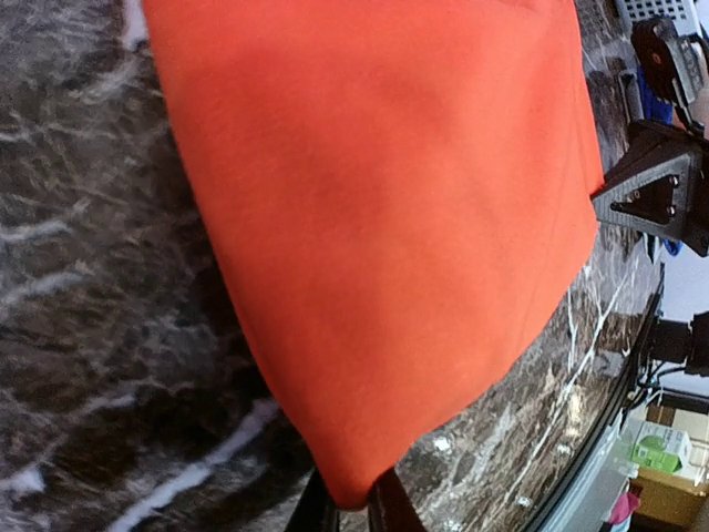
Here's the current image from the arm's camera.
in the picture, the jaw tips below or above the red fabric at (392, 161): below
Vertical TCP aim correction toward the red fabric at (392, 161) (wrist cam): up
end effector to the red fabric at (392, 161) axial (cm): 3.2
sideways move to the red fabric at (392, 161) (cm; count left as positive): -0.9
